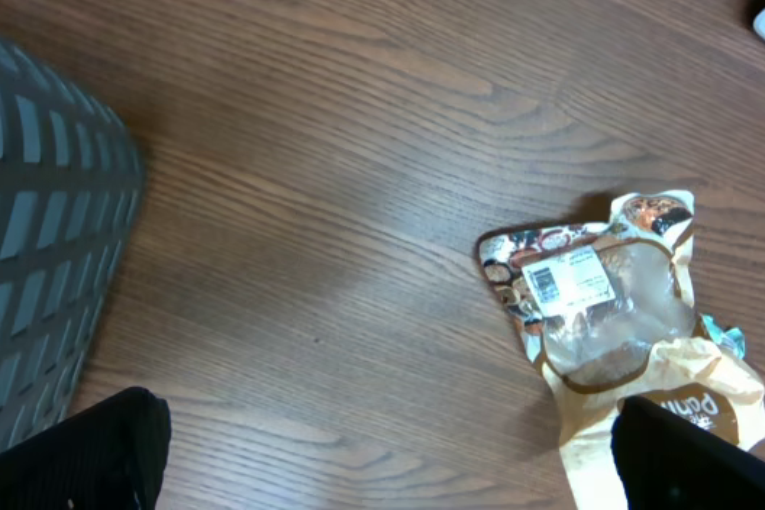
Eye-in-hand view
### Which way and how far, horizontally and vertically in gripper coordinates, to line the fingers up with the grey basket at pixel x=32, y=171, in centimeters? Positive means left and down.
12.3, -2.6

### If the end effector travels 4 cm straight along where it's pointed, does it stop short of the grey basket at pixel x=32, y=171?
Yes.

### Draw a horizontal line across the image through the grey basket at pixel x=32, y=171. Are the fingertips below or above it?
Below.

